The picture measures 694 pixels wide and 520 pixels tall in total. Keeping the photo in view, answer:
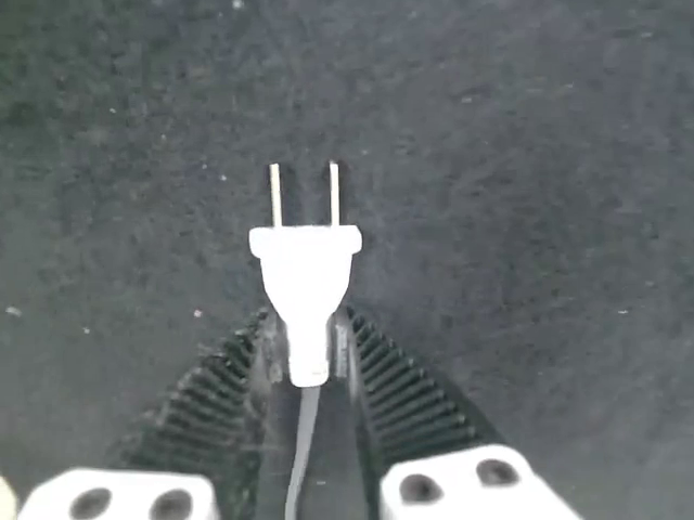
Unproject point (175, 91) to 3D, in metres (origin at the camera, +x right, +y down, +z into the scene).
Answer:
(-0.033, -0.032, 0.098)

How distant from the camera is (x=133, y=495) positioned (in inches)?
2.78

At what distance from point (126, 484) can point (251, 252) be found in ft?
0.18

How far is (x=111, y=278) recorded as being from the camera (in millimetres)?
113

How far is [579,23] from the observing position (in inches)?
4.08

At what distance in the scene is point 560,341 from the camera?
13.8 cm

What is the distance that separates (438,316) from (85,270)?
0.09 meters

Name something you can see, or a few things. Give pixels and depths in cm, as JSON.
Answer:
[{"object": "white two-prong plug", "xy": [305, 267], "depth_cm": 10.9}]

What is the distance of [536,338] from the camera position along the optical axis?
0.14 m

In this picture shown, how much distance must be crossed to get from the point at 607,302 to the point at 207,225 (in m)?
0.11

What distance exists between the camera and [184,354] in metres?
0.12

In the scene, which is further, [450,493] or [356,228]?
[356,228]

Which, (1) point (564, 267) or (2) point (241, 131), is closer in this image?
(2) point (241, 131)

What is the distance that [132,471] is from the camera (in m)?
0.08

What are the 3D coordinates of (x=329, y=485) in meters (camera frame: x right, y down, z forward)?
(-0.004, 0.071, 0.149)

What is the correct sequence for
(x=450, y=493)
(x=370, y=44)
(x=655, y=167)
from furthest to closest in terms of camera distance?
(x=655, y=167) → (x=370, y=44) → (x=450, y=493)

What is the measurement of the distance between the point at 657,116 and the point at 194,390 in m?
0.12

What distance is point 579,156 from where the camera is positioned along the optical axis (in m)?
0.12
